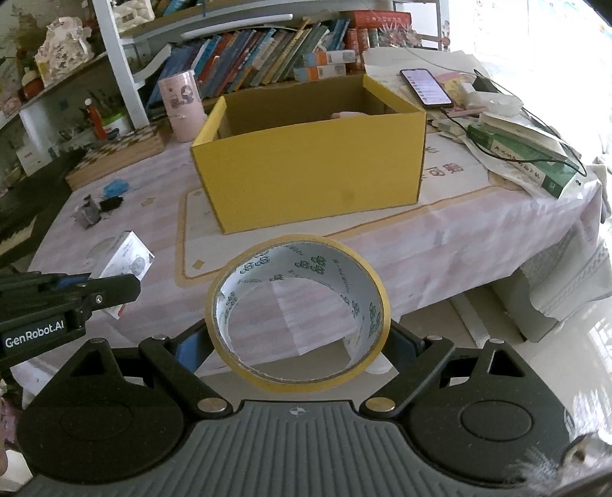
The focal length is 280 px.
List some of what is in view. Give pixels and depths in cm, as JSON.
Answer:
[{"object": "open yellow box", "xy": [310, 168], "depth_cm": 27.8}, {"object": "table", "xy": [440, 237], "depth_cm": 30.3}, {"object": "yellow tape roll", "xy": [298, 312], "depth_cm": 32.5}]

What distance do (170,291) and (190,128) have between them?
44.3 centimetres

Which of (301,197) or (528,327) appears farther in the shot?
(528,327)

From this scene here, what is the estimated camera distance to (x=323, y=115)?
430 millimetres

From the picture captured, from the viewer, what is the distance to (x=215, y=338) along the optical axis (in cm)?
10.3

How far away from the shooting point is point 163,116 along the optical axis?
2.189 feet

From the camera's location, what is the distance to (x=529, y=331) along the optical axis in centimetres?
75.9

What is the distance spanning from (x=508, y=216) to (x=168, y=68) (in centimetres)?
85.8

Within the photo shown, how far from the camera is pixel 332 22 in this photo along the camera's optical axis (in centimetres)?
64.4

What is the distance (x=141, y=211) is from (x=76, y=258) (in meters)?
0.135

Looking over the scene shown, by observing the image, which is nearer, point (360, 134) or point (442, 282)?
point (360, 134)

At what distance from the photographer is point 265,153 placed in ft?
0.854

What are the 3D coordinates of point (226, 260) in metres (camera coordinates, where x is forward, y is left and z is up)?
(0.303, 0.074, -0.008)

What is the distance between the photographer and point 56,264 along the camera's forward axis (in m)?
0.356

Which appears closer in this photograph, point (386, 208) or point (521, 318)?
point (386, 208)

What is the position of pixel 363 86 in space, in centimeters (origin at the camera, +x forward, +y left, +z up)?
(39.6, -11.1, 27.0)

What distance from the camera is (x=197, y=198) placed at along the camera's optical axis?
0.403m

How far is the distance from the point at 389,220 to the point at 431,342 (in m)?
0.241
